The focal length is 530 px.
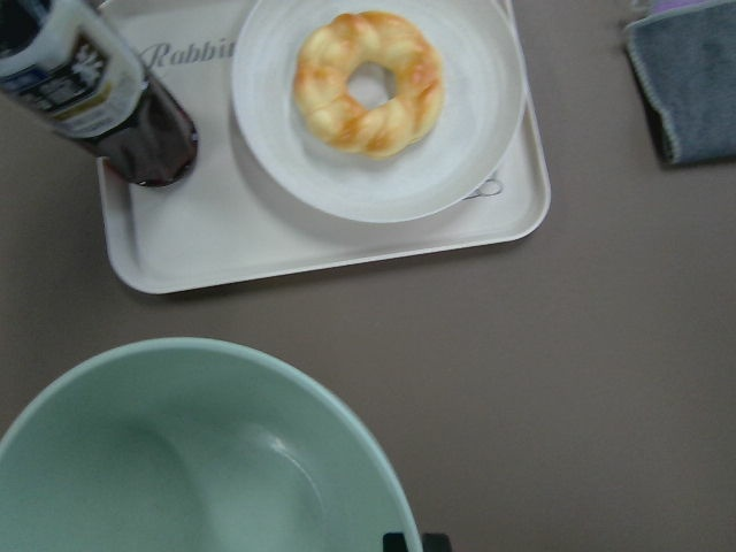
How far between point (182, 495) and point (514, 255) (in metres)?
0.264

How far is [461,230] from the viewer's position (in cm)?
37.0

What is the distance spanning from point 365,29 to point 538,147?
0.144 meters

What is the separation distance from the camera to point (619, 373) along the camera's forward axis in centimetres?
36.3

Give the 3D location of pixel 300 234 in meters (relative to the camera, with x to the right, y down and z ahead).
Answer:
(-0.047, -0.028, 0.367)

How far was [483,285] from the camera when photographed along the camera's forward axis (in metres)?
0.368

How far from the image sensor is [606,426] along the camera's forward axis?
35.8 cm

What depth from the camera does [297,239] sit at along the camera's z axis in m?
0.366

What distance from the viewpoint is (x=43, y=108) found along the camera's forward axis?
0.772 ft

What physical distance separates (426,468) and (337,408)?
0.700 ft

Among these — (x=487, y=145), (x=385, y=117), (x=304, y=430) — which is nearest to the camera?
(x=304, y=430)

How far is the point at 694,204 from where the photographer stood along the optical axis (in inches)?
14.87

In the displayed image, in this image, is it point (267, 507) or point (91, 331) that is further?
point (91, 331)

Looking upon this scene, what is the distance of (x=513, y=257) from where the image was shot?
0.371 metres

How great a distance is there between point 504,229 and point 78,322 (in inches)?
11.74

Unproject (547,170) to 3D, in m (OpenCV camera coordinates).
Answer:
(0.127, -0.074, 0.379)

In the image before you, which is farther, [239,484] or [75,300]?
[75,300]

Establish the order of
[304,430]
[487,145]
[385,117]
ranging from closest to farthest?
[304,430], [385,117], [487,145]

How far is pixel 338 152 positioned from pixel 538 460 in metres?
0.249

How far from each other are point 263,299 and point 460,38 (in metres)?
0.231

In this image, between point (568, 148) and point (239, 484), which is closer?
point (239, 484)

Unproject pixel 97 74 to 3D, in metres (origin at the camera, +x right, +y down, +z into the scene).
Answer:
(-0.121, -0.089, 0.235)

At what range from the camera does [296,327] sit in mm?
362
